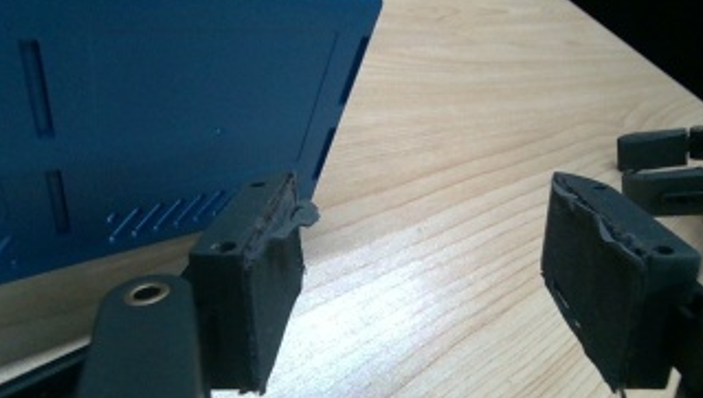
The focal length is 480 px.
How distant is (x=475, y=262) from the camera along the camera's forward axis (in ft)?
0.67

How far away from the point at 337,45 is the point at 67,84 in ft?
0.22

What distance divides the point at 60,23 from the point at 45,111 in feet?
0.07

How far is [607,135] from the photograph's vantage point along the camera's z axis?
1.094 feet

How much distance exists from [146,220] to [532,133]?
23.7 centimetres

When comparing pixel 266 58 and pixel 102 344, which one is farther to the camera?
pixel 266 58

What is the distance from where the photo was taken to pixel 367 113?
25.6 cm

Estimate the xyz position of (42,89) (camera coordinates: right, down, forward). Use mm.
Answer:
(-65, -23, 107)

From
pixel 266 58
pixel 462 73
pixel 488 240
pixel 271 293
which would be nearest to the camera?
pixel 271 293

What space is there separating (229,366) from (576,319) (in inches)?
2.58

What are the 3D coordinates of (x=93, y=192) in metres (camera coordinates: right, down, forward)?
(-0.069, -0.002, 0.134)

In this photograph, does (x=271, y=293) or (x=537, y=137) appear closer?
(x=271, y=293)

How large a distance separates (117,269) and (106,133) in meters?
0.05

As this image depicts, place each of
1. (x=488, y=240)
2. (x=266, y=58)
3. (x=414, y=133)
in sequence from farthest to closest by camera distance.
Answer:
(x=414, y=133) > (x=488, y=240) > (x=266, y=58)

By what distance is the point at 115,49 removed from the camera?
108mm

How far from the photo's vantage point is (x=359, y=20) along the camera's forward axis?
0.14 meters

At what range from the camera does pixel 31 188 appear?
123 millimetres

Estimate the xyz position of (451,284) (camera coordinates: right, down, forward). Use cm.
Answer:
(4.1, 3.5, 19.1)

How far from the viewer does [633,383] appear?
0.07 metres

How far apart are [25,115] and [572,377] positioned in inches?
7.56

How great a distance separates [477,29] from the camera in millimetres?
386

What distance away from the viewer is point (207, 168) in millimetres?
151

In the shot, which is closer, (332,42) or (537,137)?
(332,42)
